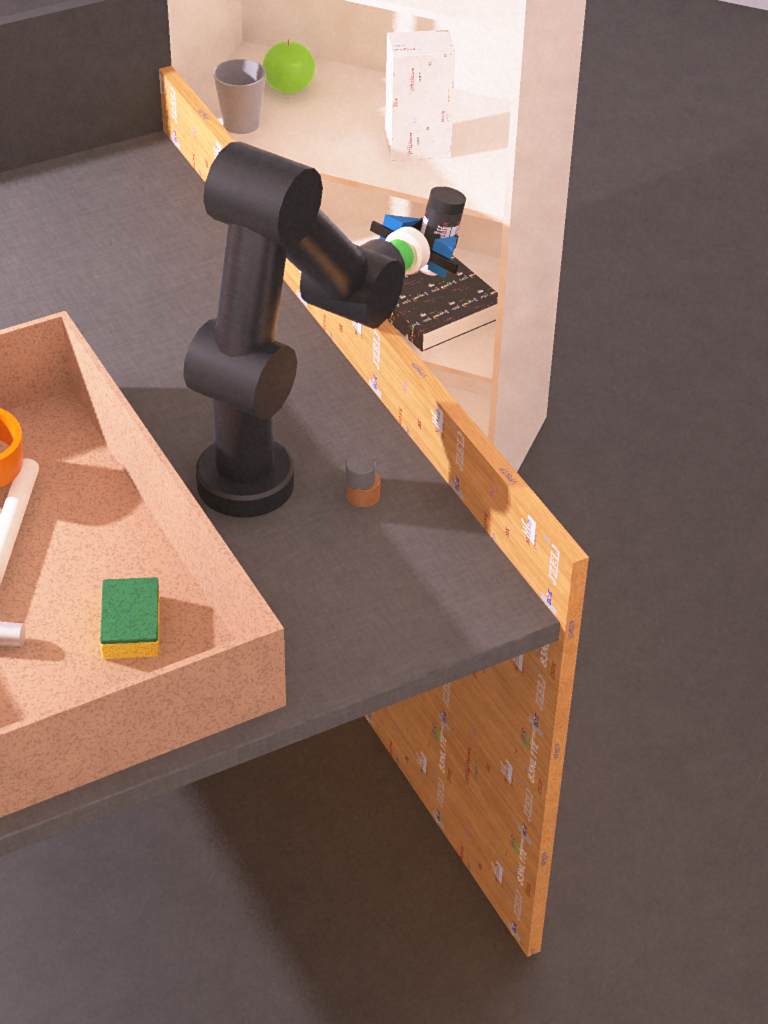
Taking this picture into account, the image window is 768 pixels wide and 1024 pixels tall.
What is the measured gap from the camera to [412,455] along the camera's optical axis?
2.388m

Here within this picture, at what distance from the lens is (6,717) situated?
6.791 ft

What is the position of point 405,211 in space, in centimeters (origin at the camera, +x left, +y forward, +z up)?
(-3.6, 325.5, 49.9)

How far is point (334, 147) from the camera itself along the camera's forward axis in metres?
2.934

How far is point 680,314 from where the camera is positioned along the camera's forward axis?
3.648 meters

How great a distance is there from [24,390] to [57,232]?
14.68 inches

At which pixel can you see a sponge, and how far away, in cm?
(130, 618), 213.6 cm

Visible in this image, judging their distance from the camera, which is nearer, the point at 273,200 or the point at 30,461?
the point at 273,200

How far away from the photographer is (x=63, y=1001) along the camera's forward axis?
2556 millimetres

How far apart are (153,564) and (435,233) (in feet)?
1.995

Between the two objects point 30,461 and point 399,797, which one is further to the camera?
point 399,797

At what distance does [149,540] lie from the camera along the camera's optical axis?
2.268 meters

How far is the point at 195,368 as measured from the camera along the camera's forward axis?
219.5cm

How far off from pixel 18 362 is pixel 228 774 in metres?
0.748

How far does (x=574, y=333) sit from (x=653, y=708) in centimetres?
90.9

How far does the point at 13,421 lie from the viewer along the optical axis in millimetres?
2300

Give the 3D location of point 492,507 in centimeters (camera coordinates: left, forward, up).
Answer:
(-12.5, 225.6, 0.5)

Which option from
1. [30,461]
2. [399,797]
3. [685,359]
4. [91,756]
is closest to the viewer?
[91,756]

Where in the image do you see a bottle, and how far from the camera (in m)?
(442, 216), 2.516 m
